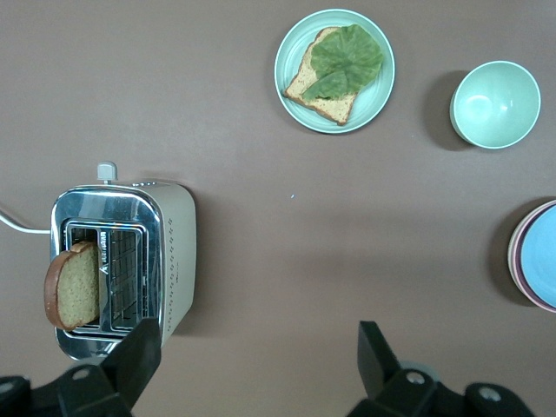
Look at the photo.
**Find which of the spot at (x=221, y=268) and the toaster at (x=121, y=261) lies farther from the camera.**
The spot at (x=221, y=268).

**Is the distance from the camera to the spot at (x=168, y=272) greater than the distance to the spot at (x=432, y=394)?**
Yes.

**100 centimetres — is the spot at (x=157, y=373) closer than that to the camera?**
Yes.

